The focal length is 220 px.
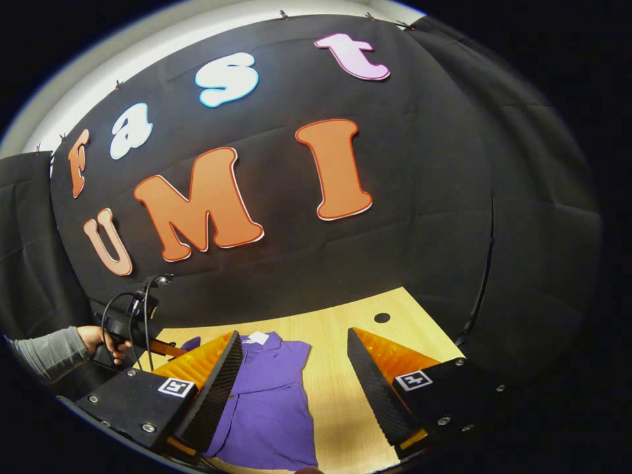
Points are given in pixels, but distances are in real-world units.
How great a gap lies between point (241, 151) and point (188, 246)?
0.355 m

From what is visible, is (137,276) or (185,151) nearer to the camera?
(185,151)

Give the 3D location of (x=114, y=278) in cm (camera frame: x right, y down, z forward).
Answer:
(-83.9, 19.5, 56.7)

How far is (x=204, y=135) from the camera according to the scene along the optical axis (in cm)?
44.3

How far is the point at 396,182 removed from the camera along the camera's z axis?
1.834ft

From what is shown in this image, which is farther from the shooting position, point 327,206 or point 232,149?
point 327,206

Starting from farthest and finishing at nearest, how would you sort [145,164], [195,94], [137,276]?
[137,276] > [145,164] > [195,94]

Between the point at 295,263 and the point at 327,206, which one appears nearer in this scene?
the point at 327,206

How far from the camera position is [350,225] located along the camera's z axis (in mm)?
600

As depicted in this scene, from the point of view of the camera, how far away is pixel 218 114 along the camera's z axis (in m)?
0.429

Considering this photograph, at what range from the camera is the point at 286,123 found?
0.459 meters

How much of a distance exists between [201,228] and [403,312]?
2.306 feet

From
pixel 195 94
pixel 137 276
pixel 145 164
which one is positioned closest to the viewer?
pixel 195 94

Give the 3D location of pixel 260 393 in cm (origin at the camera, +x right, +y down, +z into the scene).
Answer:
(-11.9, 43.8, 36.9)

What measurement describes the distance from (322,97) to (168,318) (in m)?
1.079

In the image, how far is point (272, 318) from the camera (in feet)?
2.442

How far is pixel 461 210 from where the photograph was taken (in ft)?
2.004

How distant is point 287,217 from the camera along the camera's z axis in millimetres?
563

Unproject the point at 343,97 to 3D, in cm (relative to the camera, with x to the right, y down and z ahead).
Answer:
(8.9, -41.6, 44.1)

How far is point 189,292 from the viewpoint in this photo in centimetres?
63.7

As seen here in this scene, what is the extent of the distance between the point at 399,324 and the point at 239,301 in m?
0.551

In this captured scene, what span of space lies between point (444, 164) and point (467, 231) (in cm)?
30.1

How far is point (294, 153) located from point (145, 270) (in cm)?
68.4
